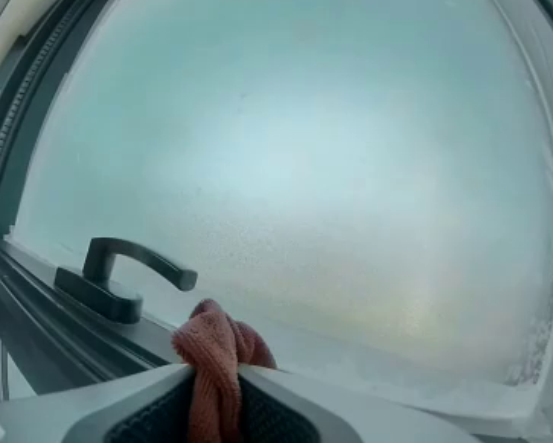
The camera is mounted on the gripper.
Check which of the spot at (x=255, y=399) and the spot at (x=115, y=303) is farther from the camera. The spot at (x=115, y=303)
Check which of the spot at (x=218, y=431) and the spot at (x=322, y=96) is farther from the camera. The spot at (x=322, y=96)
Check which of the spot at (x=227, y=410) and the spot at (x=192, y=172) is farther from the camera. The spot at (x=192, y=172)
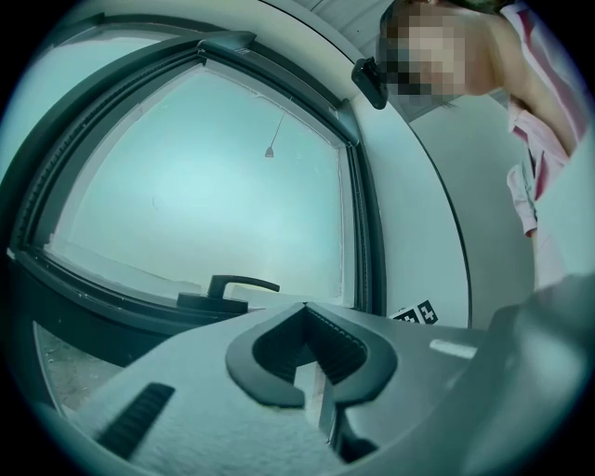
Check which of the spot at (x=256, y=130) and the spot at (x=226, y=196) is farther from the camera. The spot at (x=256, y=130)
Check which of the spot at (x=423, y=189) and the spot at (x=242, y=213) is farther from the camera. The spot at (x=423, y=189)
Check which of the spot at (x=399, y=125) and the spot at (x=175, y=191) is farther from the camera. The spot at (x=399, y=125)
